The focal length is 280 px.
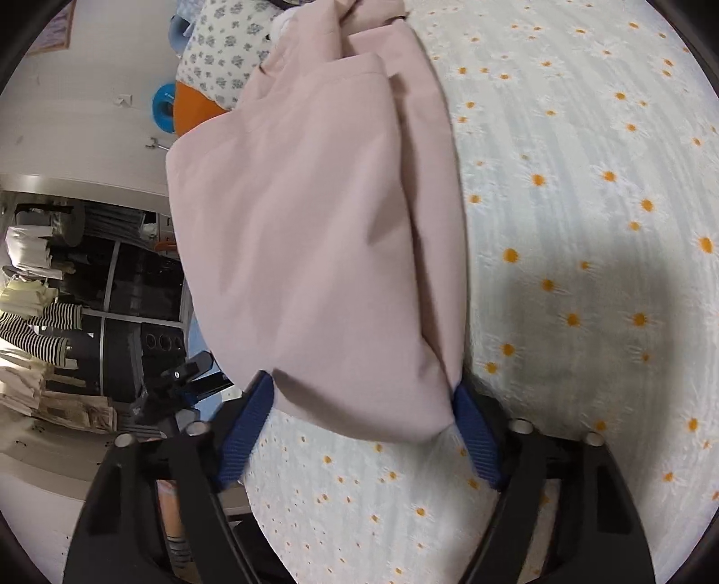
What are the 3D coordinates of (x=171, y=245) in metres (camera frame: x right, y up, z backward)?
(-1.543, 0.437, -1.888)

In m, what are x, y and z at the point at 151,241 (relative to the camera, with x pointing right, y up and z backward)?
(-2.126, 0.588, -2.217)

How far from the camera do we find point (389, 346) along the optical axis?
4.02 inches

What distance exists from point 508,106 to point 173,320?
3046 millimetres

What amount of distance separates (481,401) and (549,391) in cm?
2.7

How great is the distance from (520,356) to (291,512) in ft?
0.910

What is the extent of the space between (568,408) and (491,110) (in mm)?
137

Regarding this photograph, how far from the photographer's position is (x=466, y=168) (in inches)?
4.44

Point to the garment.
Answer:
[315, 234]

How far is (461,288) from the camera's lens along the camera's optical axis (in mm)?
106

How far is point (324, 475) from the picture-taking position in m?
0.185

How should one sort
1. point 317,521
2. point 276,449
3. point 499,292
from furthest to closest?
point 276,449
point 317,521
point 499,292

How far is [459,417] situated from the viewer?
9.5 centimetres

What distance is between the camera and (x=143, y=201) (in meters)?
1.198

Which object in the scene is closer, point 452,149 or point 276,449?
point 452,149

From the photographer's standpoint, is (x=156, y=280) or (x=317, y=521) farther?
(x=156, y=280)

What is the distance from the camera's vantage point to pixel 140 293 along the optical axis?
2199 mm

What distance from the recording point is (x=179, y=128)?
882 millimetres
